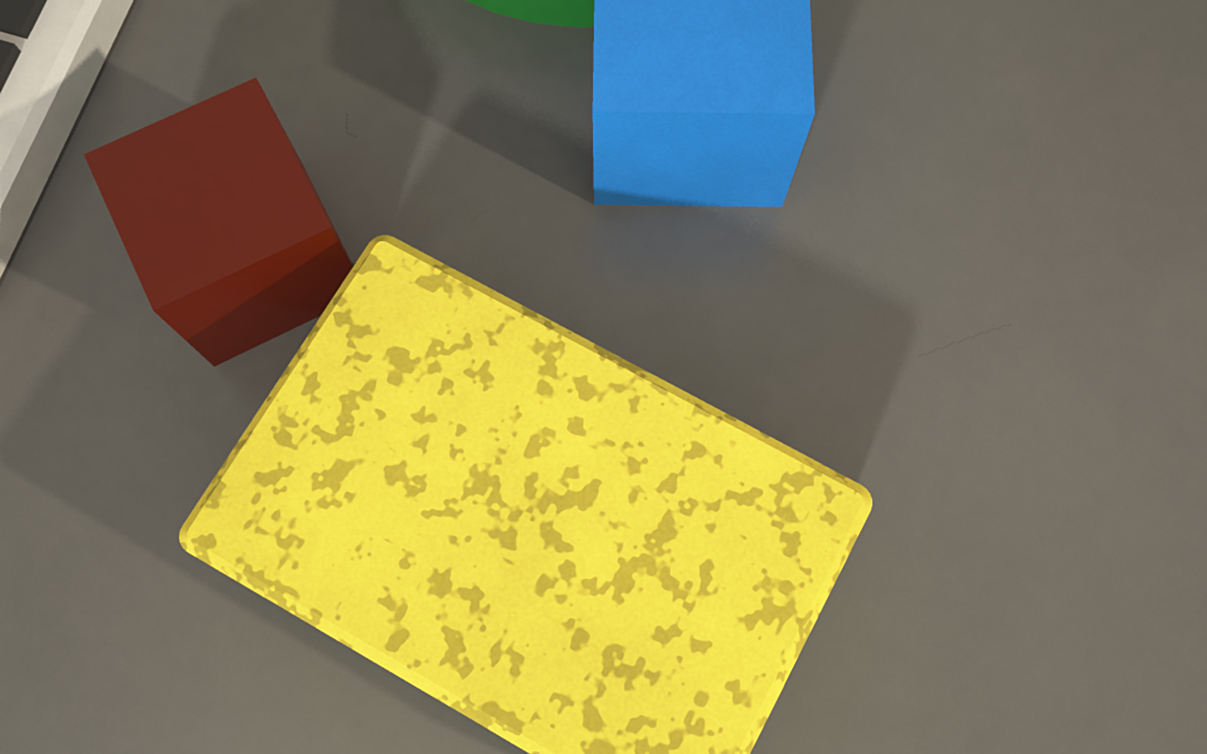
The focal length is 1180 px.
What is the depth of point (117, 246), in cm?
24.5
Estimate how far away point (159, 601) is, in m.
0.224
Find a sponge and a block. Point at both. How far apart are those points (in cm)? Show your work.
Sponge: pixel (527, 520), depth: about 19.6 cm
Block: pixel (700, 101), depth: about 21.0 cm
Difference in the image plane: about 7.9 cm
Depth difference = 21.0 - 19.6 = 1.4 cm
Straight-line distance = sqrt(difference in the image plane^2 + depth difference^2) = sqrt(7.9^2 + 1.4^2) = 8.0 cm
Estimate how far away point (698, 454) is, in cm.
19.9
